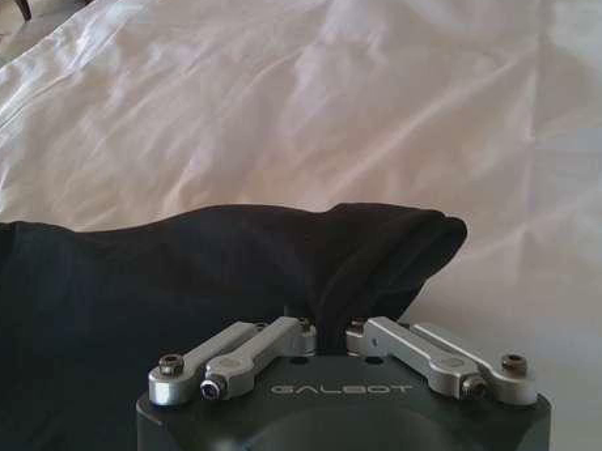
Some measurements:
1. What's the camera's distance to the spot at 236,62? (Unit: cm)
63.5
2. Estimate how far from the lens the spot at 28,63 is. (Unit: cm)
89.5
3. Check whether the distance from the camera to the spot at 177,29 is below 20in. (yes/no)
no
